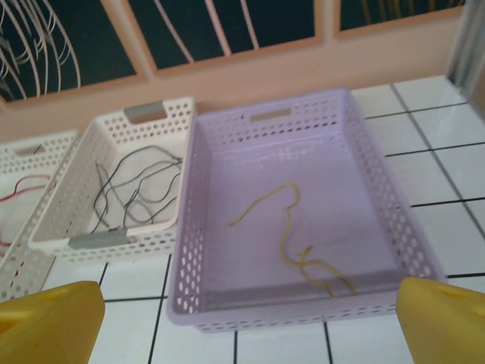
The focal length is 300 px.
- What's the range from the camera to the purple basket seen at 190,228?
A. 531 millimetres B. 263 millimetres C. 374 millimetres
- C.
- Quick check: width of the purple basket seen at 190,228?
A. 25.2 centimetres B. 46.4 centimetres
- A.
